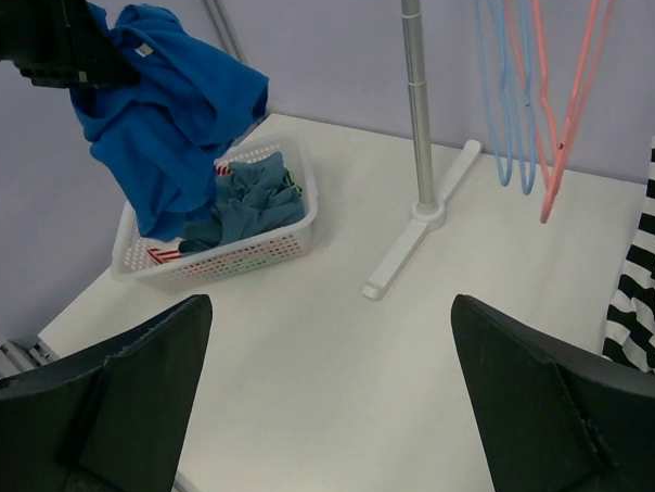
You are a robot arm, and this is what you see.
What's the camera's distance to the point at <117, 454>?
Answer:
87 mm
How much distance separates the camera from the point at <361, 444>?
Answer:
509 mm
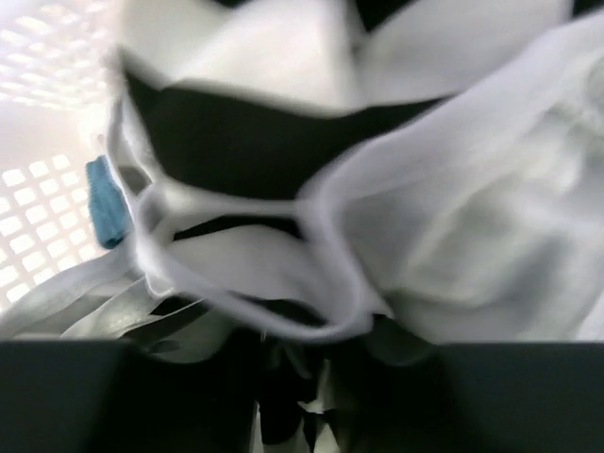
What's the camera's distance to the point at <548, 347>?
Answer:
34 mm
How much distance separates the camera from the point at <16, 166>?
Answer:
178 mm
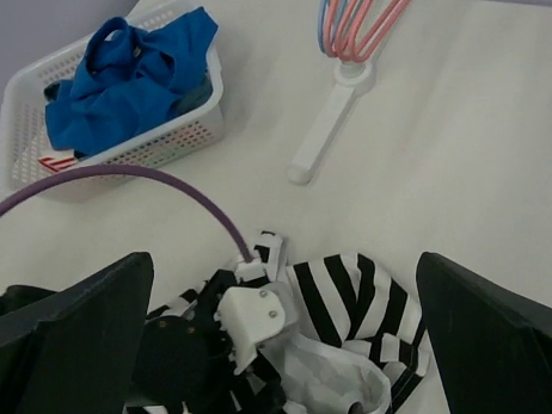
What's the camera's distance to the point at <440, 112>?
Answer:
604 mm
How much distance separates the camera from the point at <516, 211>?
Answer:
515 mm
